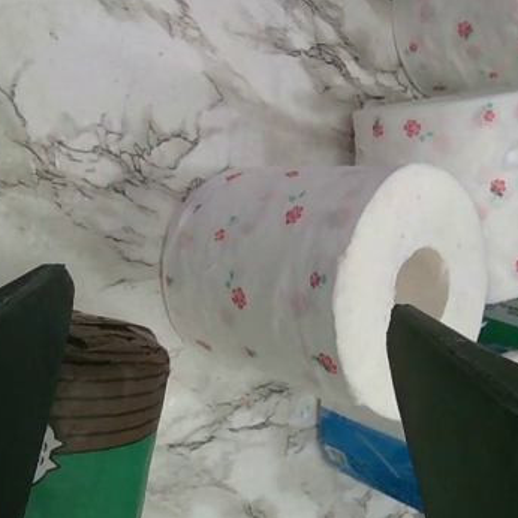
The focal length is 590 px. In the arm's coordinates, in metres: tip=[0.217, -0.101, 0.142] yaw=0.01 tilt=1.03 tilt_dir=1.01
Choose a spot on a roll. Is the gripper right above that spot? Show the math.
Roll: pixel (289, 267)
Going straight down, the gripper lands at: (23, 274)
Error right in the picture ≈ 0.069 m
Error up in the picture ≈ 0.004 m
Picture right, in the arm's axes = (cos(yaw), sin(yaw)) = (cos(0.01), sin(0.01)) = (1.000, 0.010)
Picture up, in the arm's axes = (-sin(yaw), cos(yaw)) = (-0.010, 1.000)
Move = error right × picture right + error up × picture up = 0.069 × (1.000, 0.010) + 0.004 × (-0.010, 1.000) = (0.069, 0.005) m
Goal = tip + move = (0.217, -0.101) + (0.069, 0.005) = (0.286, -0.096) m
Distance to move = √(0.069² + 0.005²) = 0.069 m
Lined up (within 0.02 m)? 0.069 ≥ 0.02, so no
